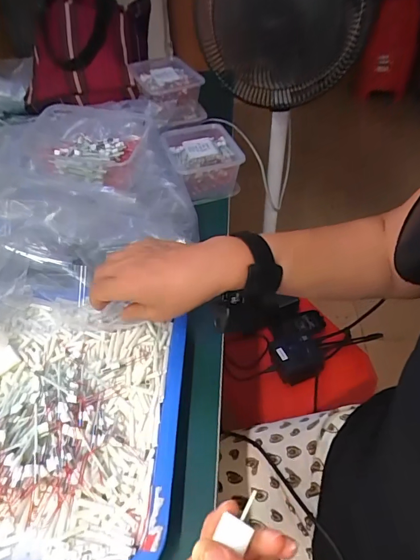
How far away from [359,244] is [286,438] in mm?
272

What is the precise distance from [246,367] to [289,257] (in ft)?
1.345

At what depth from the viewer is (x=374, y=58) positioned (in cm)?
213.4

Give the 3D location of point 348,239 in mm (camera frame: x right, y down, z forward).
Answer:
(140, -41, 388)

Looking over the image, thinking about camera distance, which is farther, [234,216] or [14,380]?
[234,216]

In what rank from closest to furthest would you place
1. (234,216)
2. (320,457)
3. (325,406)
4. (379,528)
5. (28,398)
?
(379,528), (28,398), (320,457), (325,406), (234,216)

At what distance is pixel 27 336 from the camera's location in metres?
0.415

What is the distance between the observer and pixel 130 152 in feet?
1.800

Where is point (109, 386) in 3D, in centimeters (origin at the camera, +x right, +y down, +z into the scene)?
(-9.9, 10.5, 37.9)

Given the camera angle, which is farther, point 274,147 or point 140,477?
point 274,147

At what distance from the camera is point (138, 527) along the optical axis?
0.976 feet

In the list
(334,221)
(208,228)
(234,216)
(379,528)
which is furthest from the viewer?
(334,221)

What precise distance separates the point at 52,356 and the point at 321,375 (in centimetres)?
47.7

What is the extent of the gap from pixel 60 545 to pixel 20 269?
0.862 feet

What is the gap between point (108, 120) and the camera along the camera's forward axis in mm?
593

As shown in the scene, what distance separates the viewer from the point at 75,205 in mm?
418

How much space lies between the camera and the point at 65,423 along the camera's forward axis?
33.7cm

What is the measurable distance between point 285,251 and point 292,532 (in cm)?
32.4

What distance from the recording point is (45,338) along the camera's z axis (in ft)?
1.385

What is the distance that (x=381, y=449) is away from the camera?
1.026ft

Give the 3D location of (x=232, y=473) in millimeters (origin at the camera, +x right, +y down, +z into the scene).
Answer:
(28, 242, 479)

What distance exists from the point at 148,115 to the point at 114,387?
1.614 ft

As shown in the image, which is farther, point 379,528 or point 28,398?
point 28,398
